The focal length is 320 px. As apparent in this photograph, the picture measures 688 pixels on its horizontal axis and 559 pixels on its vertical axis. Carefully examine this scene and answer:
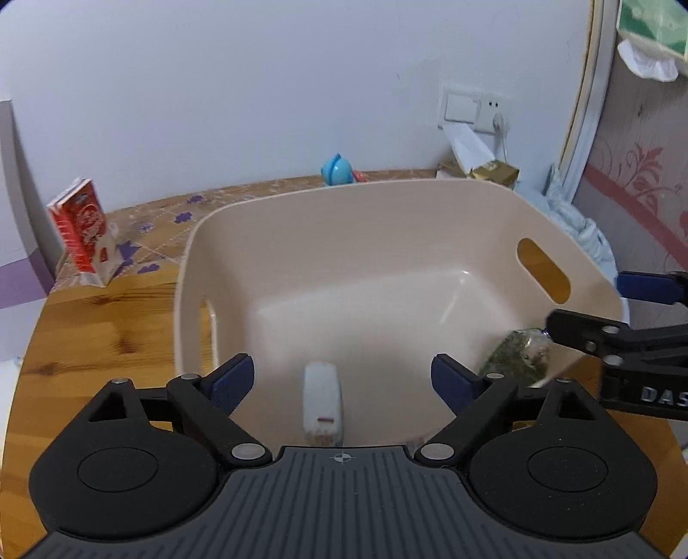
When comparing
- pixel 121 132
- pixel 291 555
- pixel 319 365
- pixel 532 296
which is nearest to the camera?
pixel 291 555

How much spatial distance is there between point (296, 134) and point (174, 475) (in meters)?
0.518

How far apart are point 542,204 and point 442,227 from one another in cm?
42.0

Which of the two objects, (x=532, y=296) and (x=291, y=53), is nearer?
(x=532, y=296)

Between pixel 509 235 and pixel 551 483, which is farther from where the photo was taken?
pixel 509 235

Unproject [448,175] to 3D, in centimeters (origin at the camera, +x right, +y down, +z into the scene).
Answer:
(15.6, -16.1, 44.6)

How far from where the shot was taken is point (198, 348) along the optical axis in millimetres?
168

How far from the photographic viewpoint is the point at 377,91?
1.510 feet

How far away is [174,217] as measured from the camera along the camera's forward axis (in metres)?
0.436

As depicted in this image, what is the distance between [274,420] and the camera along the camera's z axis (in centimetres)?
23.0

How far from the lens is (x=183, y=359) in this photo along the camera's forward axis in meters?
0.138

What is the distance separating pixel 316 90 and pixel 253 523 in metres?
0.524

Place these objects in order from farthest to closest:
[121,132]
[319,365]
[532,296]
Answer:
[121,132] > [532,296] > [319,365]

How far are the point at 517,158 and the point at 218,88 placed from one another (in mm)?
622

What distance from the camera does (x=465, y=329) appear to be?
29.9 cm

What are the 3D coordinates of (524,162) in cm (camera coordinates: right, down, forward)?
(41.6, -27.8, 62.0)

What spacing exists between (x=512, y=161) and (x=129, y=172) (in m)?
0.771

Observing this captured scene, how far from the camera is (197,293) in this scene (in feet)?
0.633

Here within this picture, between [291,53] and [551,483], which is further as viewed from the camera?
[291,53]

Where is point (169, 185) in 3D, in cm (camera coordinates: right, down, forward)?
(-30.3, -16.8, 47.9)

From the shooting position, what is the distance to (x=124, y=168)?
42.8 centimetres

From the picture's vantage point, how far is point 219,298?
0.242m

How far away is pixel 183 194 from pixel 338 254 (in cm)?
35.2
